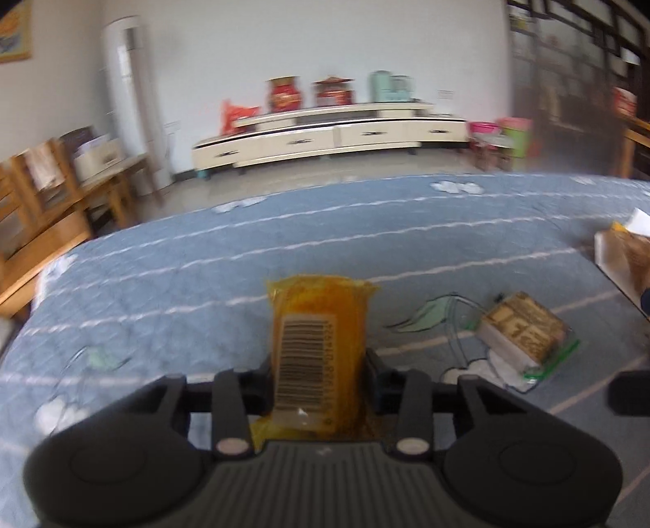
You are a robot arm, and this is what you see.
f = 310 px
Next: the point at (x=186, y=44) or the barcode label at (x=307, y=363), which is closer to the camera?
The barcode label at (x=307, y=363) is closer.
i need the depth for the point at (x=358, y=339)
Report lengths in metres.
Approximately 0.12 metres.
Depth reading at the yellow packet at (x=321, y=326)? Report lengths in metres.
Roughly 0.12 metres.
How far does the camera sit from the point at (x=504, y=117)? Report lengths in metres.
Looks like 2.30 metres.
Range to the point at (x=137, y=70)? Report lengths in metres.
That's 1.72 metres.
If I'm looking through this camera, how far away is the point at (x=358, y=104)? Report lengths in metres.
The camera is 2.11 metres from the point at (x=358, y=104).
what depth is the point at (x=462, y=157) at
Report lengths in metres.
Close to 2.25 metres.
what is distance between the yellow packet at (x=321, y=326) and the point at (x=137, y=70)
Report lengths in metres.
That's roughly 2.68 metres.
